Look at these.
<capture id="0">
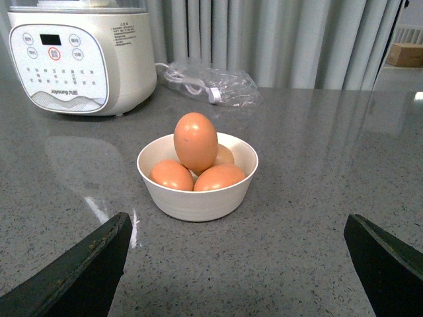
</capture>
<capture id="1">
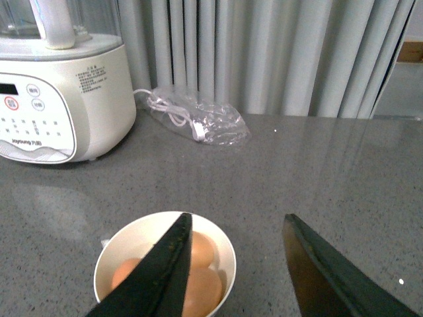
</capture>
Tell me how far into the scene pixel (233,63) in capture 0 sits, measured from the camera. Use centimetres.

64.7

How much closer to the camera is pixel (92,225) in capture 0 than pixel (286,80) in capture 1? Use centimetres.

36.6

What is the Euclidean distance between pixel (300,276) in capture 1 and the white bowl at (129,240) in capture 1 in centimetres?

20.5

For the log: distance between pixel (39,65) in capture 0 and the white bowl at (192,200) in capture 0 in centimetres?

35.5

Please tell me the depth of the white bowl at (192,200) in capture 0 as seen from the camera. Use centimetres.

22.1

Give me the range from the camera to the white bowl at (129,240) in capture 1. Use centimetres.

25.4

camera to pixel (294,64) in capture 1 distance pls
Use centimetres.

57.9

